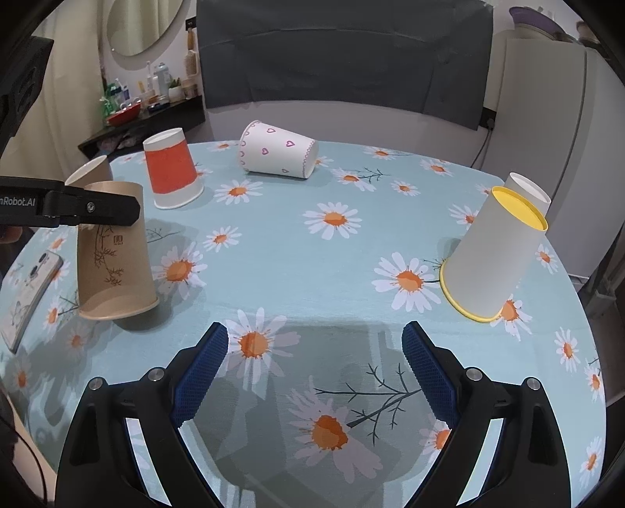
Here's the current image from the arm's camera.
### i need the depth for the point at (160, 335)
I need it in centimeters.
Approximately 15.0 centimeters

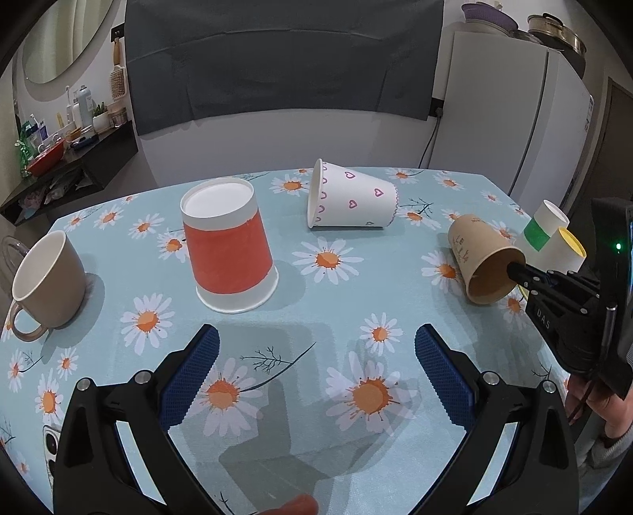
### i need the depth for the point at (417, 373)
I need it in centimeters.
Approximately 16.2 centimeters

